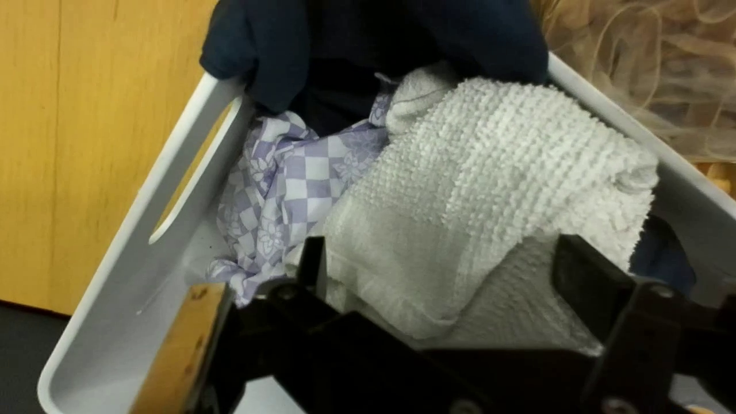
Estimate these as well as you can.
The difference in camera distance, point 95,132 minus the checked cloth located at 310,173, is 7.6 cm.
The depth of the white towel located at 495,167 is 16.5 cm.
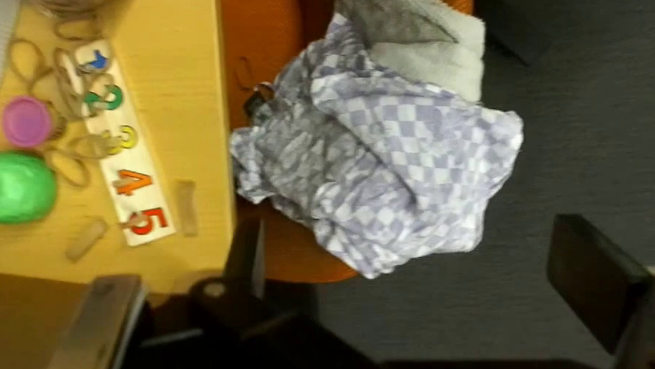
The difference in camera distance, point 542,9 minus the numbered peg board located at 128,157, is 74.4 cm.
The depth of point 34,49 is 56.7 cm.
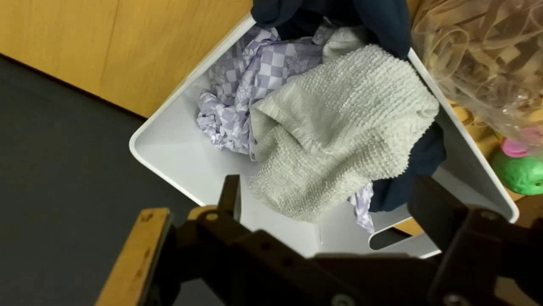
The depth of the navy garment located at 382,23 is 24.0 cm.
